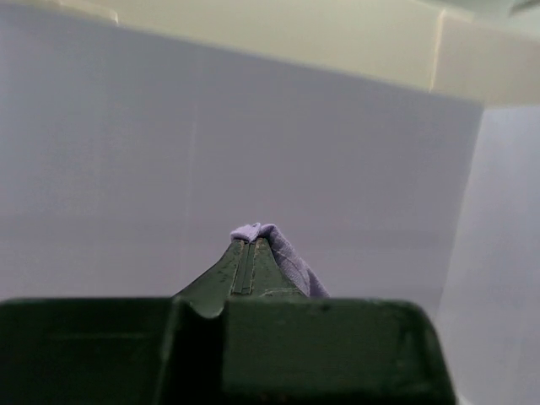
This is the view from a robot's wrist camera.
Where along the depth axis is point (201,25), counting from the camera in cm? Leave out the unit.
81.0
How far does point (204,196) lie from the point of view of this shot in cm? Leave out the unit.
75.4
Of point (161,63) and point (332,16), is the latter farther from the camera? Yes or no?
Yes
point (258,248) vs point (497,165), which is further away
point (497,165)
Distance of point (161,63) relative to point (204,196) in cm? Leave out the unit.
29.0
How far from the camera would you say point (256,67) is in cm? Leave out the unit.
72.5
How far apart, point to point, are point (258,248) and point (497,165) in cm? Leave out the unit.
101.7
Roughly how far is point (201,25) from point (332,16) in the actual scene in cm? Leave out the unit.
36.4
